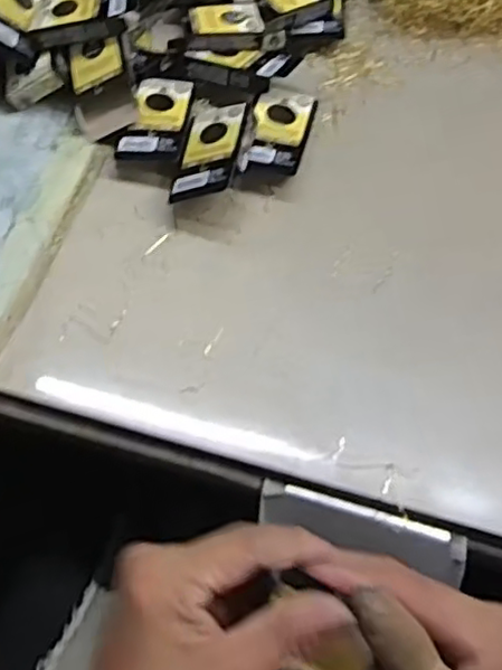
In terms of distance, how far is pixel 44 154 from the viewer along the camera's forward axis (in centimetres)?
55.1

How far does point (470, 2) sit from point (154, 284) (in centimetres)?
42.0

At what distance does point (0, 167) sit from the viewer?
0.540 m

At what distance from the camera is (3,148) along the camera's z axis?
0.549m

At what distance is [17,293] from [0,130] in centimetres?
16.0

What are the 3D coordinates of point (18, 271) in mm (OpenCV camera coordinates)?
(-168, -47, 502)

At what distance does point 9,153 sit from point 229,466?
11.79 inches

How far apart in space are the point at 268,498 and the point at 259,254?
16.6cm

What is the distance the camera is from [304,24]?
62.8 centimetres

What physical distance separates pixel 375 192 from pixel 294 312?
0.425 ft

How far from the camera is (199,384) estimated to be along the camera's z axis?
0.475m

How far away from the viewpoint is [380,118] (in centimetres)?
60.3

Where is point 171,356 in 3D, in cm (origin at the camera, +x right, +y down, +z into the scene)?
(-5.4, 1.1, 48.1)

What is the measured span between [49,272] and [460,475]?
30.0 cm

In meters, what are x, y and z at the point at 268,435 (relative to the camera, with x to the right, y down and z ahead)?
(0.010, 0.057, 0.464)

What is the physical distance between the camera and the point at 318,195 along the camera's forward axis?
55.4 centimetres

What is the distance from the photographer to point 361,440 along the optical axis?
46.7cm

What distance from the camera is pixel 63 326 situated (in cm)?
48.6
